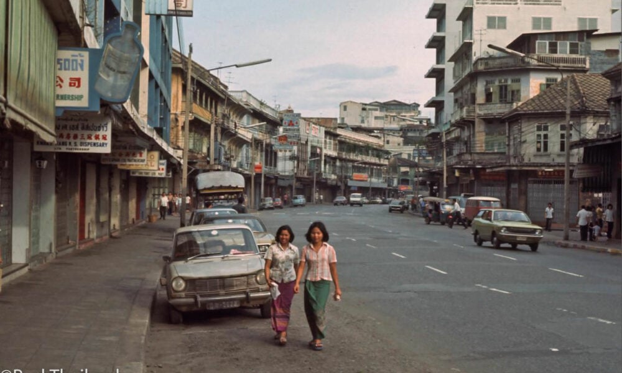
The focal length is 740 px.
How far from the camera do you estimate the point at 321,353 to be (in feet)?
30.5

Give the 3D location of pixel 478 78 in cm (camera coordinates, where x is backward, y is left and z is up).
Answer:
(-6531, -1473, 954)

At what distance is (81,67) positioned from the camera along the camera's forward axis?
595 inches

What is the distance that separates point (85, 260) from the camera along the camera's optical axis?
19.6 metres

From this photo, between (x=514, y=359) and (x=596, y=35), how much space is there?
6285 cm

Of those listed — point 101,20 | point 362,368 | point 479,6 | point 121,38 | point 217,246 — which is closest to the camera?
point 362,368

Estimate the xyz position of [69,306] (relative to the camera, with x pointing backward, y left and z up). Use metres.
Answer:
(-11.73, 3.80, -1.90)

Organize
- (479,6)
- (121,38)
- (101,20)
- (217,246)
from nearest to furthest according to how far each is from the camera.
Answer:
(217,246), (121,38), (101,20), (479,6)

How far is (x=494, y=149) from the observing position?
63.4 metres

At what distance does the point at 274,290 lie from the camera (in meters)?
9.59

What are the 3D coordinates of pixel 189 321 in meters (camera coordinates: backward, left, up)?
(-12.06, 1.97, -2.20)

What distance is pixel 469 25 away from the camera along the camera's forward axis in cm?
7288

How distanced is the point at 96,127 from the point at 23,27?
18.8ft

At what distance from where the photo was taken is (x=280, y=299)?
31.8 ft

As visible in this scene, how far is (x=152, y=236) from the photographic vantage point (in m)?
31.8

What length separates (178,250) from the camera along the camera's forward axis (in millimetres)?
12477

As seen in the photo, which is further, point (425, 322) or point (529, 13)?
point (529, 13)

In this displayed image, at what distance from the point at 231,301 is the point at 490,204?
3994cm

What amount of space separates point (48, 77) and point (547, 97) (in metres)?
49.1

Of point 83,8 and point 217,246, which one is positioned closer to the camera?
point 217,246

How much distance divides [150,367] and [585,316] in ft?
23.6

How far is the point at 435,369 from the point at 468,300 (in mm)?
5645

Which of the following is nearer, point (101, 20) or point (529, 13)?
point (101, 20)
